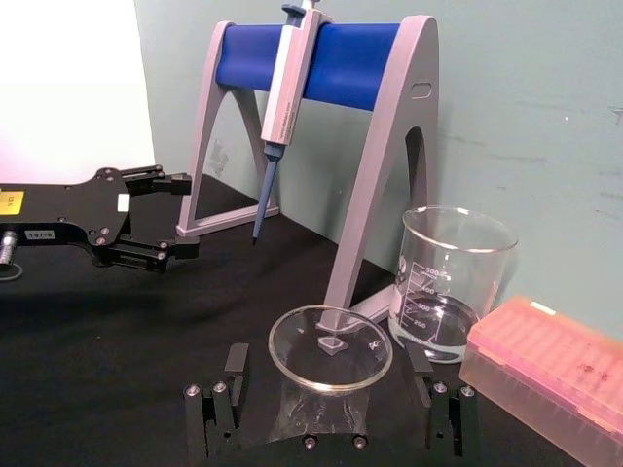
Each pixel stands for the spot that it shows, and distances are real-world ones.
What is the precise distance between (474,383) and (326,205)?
30.4 centimetres

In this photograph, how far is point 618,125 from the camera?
27.8cm

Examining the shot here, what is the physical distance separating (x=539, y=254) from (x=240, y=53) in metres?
0.38

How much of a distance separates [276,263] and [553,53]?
0.35 m

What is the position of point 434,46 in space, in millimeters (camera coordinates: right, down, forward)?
(96, -143, 290)

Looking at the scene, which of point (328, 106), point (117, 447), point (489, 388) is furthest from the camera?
point (328, 106)

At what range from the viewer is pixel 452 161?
0.38m

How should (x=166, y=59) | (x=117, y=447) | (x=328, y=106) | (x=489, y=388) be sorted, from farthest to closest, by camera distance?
1. (x=166, y=59)
2. (x=328, y=106)
3. (x=489, y=388)
4. (x=117, y=447)

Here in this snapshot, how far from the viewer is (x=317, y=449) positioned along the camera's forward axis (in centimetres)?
9.9

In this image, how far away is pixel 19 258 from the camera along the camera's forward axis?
1.482 feet

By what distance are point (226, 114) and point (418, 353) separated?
24.79 inches

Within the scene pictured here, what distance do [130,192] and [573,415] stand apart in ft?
1.24

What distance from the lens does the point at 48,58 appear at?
803 mm

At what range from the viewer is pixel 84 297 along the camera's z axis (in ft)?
1.29

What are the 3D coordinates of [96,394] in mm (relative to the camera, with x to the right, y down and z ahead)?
(-160, 121, 286)

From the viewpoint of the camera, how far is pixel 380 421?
283 millimetres

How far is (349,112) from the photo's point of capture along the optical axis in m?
0.47

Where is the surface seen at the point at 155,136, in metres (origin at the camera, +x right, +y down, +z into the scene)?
(-0.394, -0.249, 0.979)

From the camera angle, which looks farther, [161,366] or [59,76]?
[59,76]

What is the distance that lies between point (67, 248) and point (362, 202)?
38.9 centimetres

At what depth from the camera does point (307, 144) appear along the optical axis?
1.789 feet

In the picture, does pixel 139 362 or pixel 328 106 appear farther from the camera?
pixel 328 106

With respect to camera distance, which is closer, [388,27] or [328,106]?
[388,27]
